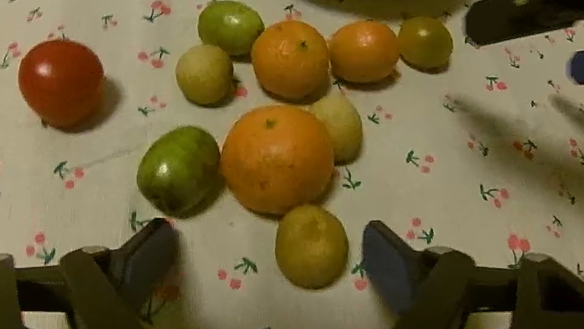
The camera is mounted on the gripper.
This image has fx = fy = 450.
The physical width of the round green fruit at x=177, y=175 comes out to 34 mm.
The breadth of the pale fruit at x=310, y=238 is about 26 mm.
